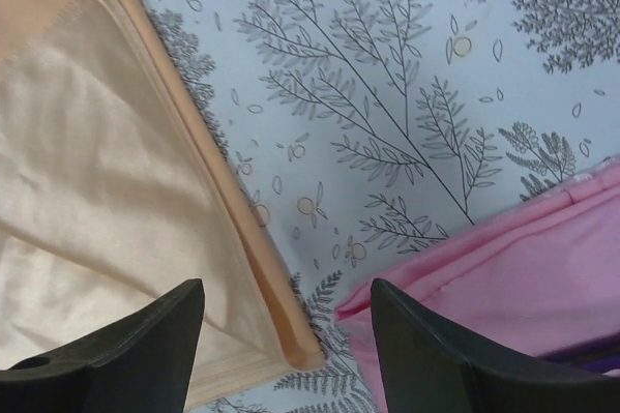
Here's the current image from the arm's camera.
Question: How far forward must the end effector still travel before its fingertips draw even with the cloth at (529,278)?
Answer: It's 1.2 centimetres.

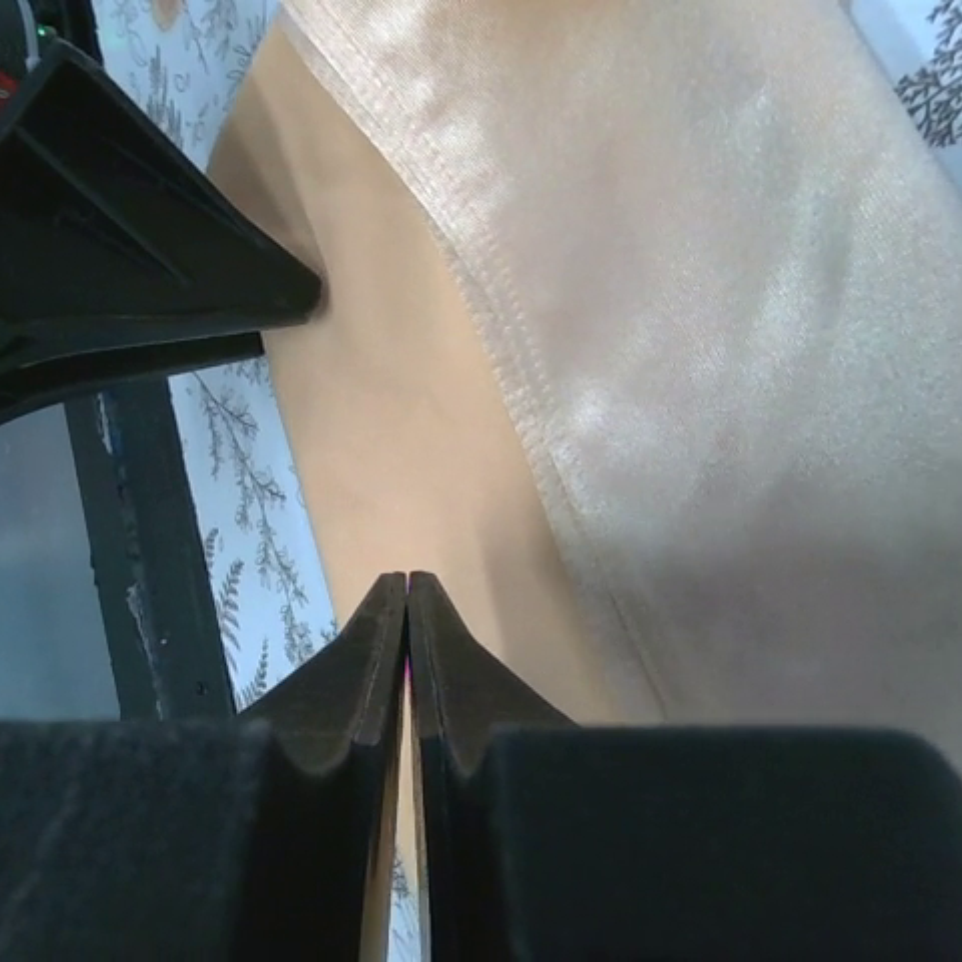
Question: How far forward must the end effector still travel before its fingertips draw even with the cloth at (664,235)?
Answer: It's 3.8 centimetres.

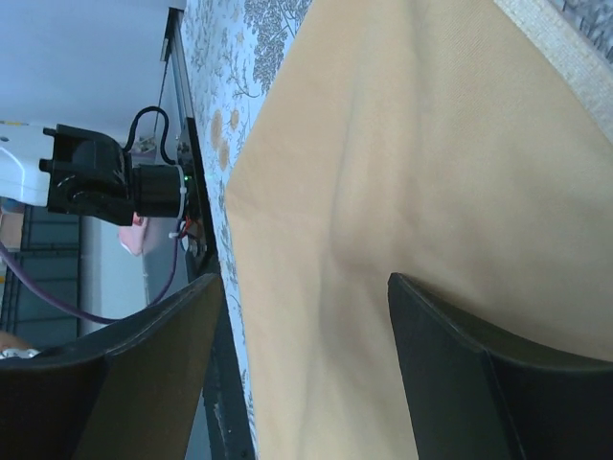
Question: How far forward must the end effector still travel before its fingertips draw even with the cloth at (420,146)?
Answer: It's 3.1 centimetres.

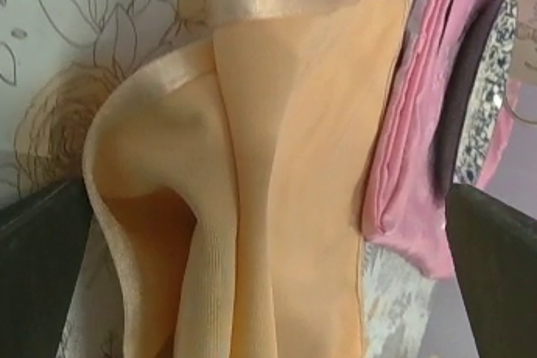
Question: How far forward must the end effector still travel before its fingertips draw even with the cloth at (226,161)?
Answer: It's 0.5 centimetres.

